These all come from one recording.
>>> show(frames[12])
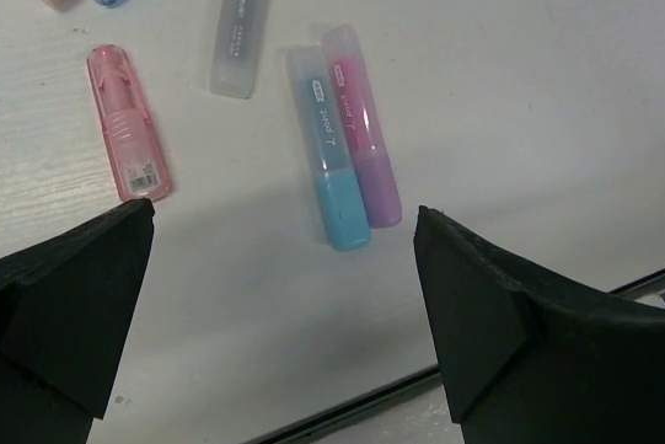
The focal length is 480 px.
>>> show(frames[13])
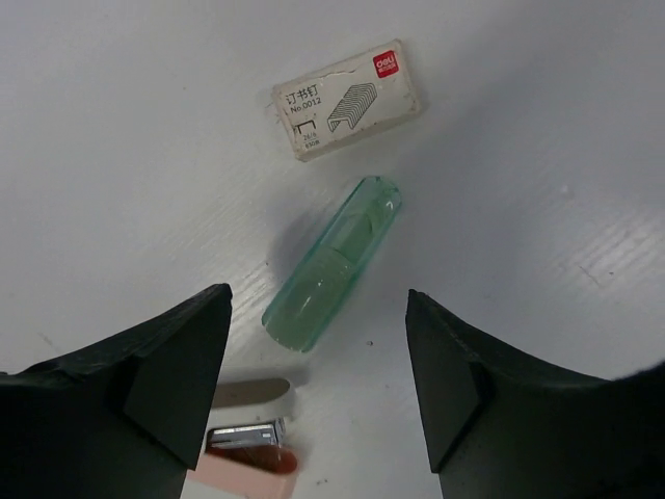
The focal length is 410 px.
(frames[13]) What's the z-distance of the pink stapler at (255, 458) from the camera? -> approximately 0.184 metres
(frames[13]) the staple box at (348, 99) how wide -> approximately 0.030 metres
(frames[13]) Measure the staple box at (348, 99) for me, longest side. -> approximately 0.052 metres
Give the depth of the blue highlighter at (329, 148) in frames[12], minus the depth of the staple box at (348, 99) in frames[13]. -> 0.108 metres
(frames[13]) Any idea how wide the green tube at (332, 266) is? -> approximately 0.025 metres
